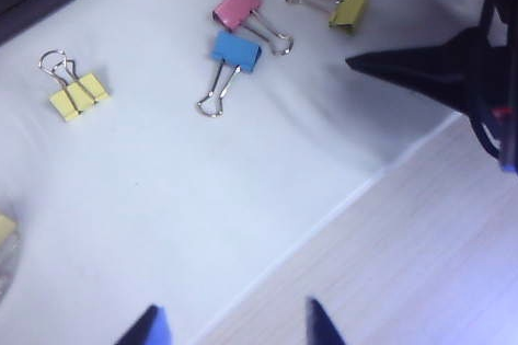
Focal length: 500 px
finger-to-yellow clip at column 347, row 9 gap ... 22.7 cm
